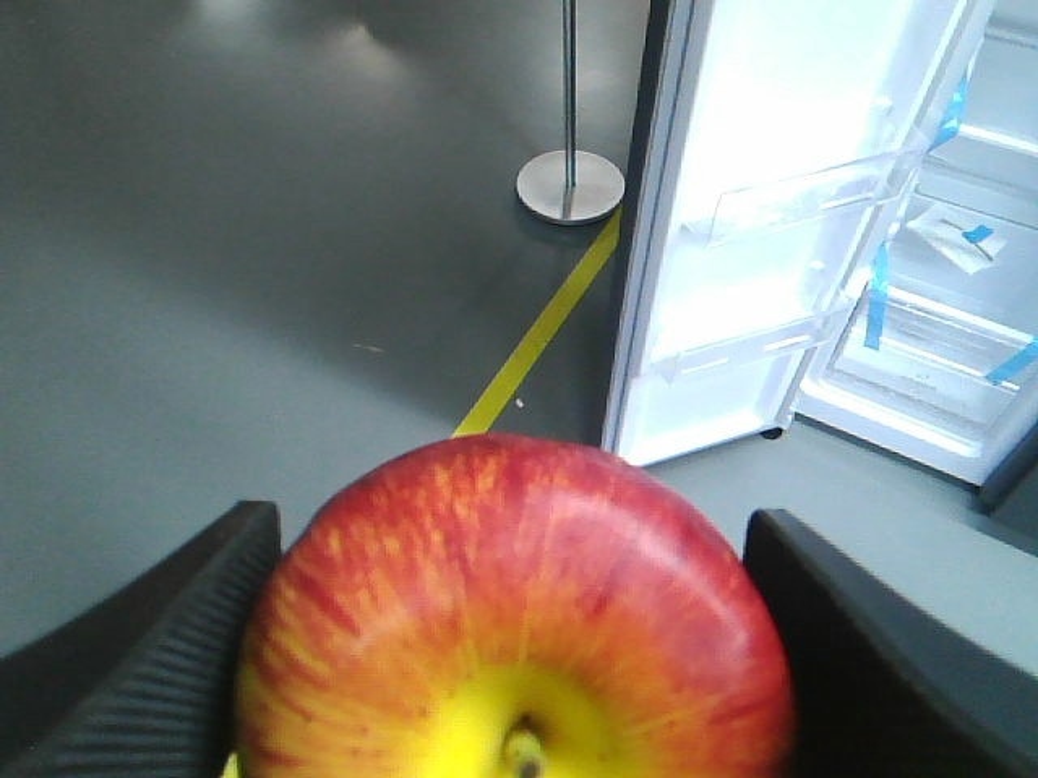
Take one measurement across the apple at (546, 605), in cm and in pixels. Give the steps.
Real span ≈ 6.1 cm
Opposite edges: (258, 605), (763, 605)
Apparent span = 763 − 258 = 505 px
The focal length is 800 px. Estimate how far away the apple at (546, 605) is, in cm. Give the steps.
Depth = focal length × real span / apparent span = 800 × 6.1 / 505 = 9.7 cm
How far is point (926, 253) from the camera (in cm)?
138.0
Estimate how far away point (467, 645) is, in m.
0.09
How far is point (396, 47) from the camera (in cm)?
248.4
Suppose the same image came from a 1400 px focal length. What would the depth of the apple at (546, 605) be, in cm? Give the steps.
Depth = focal length × real span / apparent span = 1400 × 6.1 / 505 = 16.9 cm
